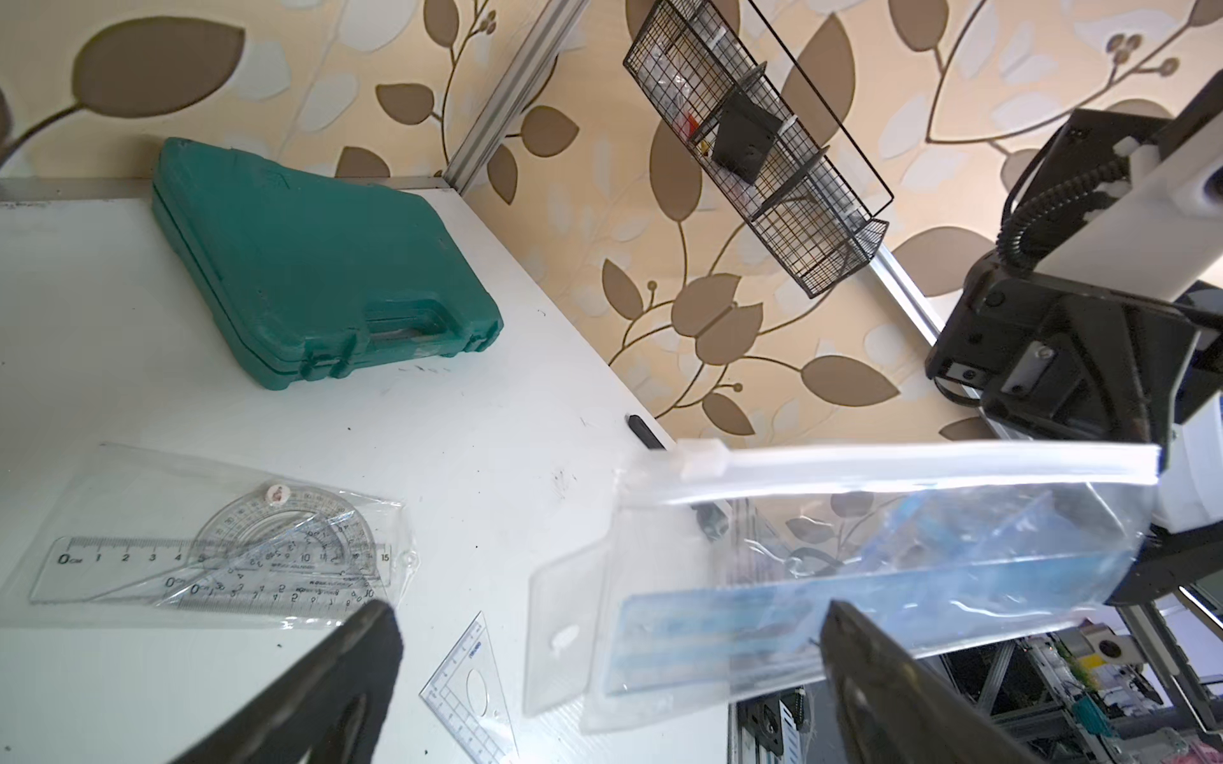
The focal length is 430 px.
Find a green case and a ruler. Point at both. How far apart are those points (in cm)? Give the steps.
Green case: at (337, 282), depth: about 35.0 cm
Ruler: at (465, 696), depth: about 29.8 cm
Offset across the image: about 30.8 cm
Depth offset = 35.0 - 29.8 = 5.2 cm
Distance = sqrt(offset across the image^2 + depth offset^2) = sqrt(30.8^2 + 5.2^2) = 31.2 cm
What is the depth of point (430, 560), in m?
0.334
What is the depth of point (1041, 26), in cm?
50.9
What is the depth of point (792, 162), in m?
0.598
